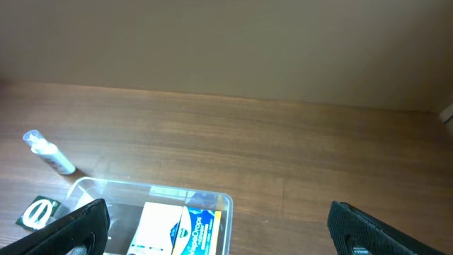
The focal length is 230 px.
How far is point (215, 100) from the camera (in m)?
0.760
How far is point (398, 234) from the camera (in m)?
0.065
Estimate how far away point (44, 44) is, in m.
0.706
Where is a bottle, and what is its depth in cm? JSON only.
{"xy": [44, 149], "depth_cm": 50.4}
